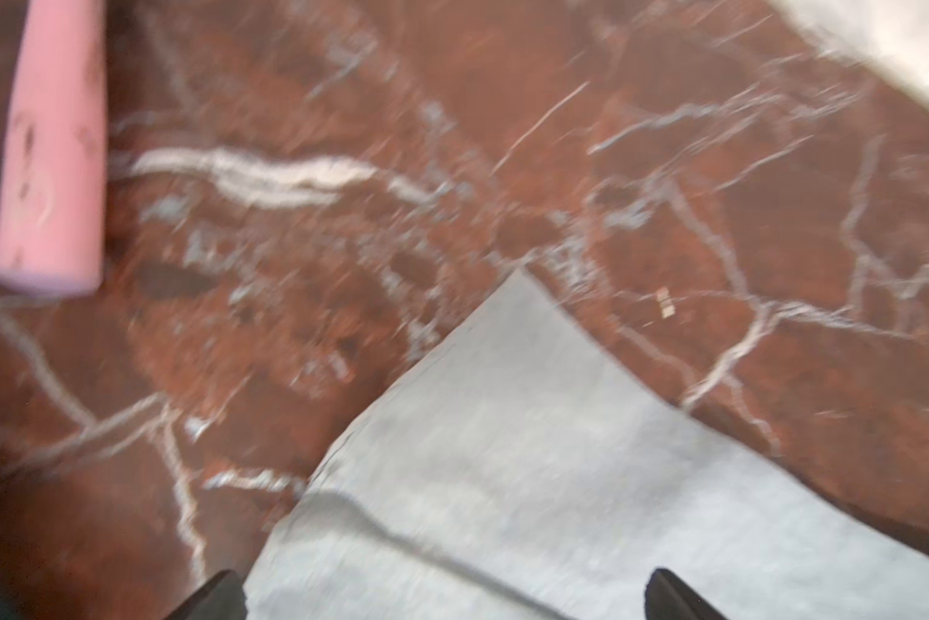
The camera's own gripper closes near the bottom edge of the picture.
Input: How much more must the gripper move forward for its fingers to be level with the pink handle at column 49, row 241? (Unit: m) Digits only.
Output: 0.07
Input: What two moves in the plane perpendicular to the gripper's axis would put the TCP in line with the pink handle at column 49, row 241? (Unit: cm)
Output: left 12, then up 6
